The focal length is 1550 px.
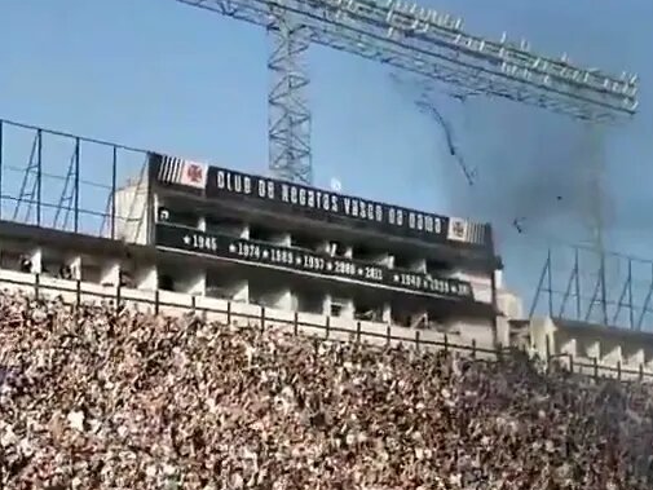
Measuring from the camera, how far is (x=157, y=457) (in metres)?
38.1

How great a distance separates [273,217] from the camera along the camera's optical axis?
65.1m

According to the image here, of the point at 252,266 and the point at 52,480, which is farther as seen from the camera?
the point at 252,266

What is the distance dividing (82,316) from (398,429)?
10108 mm

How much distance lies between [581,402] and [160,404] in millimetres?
18700

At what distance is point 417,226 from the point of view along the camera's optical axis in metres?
70.2

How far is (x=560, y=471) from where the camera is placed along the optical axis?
47540 mm

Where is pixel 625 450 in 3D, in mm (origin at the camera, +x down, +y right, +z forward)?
(6751, 9778, 51358)

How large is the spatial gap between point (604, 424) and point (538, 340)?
55.8 feet

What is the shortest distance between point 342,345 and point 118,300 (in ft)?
24.9

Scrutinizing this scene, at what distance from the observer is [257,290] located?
206ft

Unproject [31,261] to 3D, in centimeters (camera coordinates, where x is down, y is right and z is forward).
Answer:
(57, -998, 5198)

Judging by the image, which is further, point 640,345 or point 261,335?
point 640,345

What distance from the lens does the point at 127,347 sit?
4284 cm

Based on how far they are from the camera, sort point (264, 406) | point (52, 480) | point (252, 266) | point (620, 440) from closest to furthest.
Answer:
point (52, 480) → point (264, 406) → point (620, 440) → point (252, 266)

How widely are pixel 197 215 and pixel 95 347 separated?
67.5 ft

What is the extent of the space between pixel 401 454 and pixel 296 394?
11.4ft

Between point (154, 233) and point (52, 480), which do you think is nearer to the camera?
point (52, 480)

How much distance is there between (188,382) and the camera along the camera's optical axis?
42.4m

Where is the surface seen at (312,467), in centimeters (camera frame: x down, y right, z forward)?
(592, -38, 4118)

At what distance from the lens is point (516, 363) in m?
56.2

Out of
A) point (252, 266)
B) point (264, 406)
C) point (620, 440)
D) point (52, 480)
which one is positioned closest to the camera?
point (52, 480)

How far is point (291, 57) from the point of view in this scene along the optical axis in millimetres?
66029
